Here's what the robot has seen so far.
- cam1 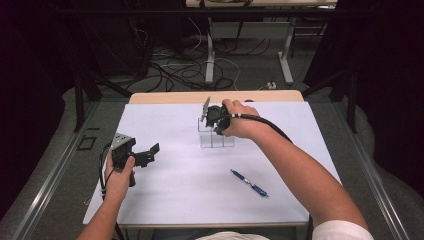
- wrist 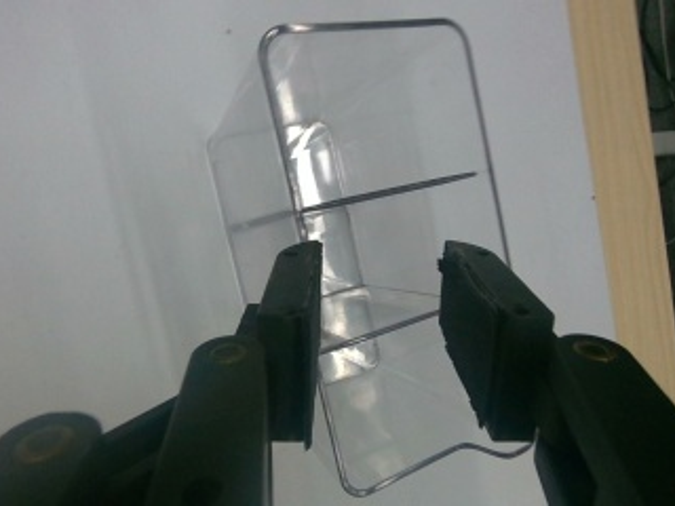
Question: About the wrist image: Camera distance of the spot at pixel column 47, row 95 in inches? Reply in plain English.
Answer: Depth: 7.1 inches.

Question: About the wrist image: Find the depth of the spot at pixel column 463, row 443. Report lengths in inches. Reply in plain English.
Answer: Around 5.8 inches.

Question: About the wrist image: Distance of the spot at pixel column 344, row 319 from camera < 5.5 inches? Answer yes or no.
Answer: no

